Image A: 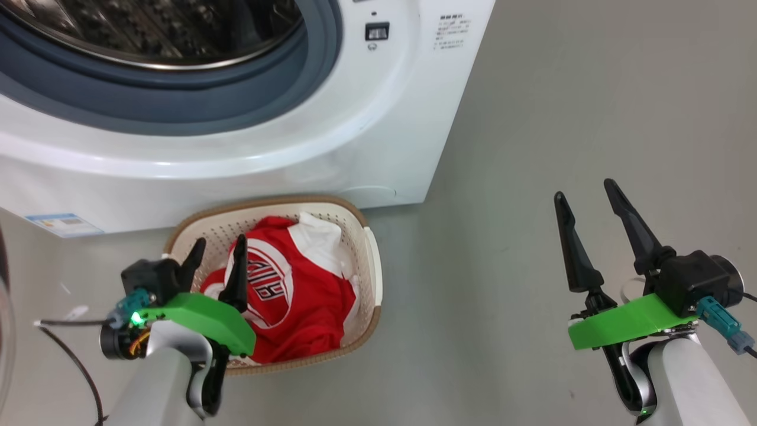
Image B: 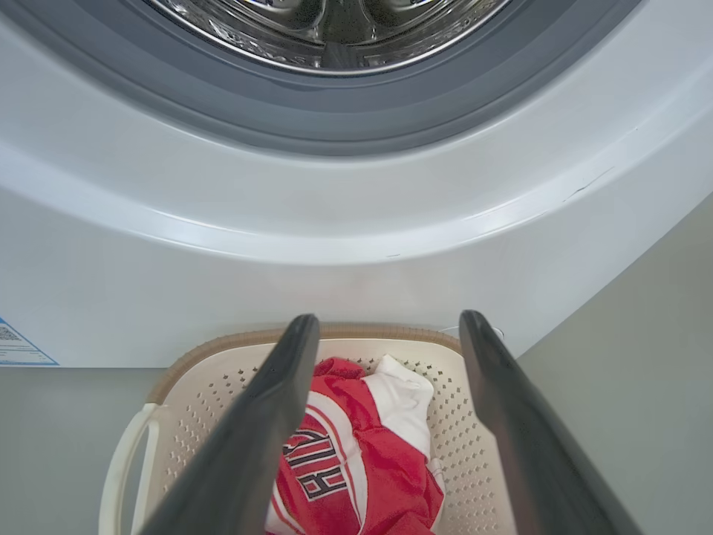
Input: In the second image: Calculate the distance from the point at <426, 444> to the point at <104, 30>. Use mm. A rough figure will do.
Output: 366 millimeters
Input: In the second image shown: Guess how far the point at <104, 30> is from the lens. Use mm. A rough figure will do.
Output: 176 millimeters
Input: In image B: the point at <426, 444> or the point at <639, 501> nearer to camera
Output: the point at <426, 444>
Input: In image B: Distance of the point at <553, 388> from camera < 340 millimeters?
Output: no
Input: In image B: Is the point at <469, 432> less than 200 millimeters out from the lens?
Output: no
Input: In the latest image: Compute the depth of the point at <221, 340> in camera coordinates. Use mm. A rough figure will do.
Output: 304 millimeters
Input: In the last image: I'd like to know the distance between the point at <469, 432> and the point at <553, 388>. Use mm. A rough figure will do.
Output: 206 millimeters
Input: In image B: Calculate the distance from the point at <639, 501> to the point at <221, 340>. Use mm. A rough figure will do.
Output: 570 millimeters
